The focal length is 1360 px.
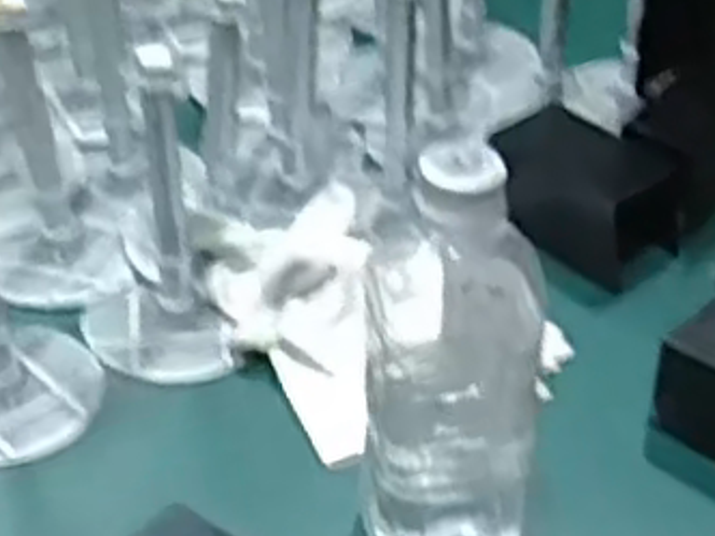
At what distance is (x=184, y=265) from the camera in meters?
0.680

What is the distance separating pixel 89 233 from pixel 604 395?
294 millimetres

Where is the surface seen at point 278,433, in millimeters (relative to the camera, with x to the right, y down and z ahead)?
(-37, 79, 646)

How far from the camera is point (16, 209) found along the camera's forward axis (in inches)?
30.36

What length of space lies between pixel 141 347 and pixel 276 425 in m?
0.088

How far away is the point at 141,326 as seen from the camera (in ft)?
2.302

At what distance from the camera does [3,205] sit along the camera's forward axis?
0.779 metres

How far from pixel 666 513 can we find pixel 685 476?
26mm

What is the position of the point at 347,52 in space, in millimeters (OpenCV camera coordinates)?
(-6, -144, 927)

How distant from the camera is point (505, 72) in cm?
91.7

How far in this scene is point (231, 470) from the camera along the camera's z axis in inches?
24.97

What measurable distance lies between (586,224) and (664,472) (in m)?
0.160

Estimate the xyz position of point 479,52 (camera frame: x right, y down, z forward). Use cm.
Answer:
(8.3, -14.5, 93.0)

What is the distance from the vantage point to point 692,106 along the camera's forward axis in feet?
2.506

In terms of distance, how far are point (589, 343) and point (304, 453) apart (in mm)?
165

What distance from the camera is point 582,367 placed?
2.241ft

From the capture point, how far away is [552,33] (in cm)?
82.4
